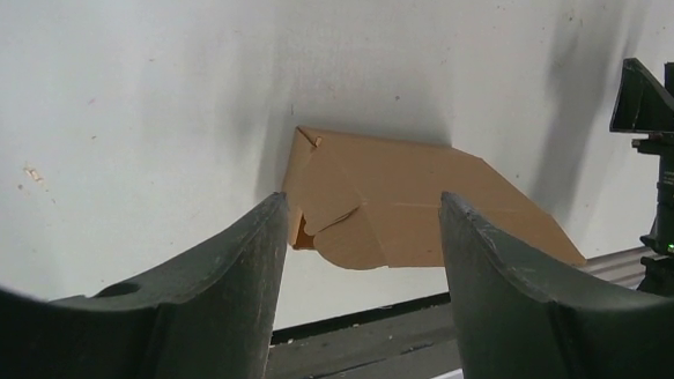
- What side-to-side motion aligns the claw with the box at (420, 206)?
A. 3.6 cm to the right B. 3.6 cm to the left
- A. 3.6 cm to the right
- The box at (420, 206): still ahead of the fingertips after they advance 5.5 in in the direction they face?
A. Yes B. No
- B. No
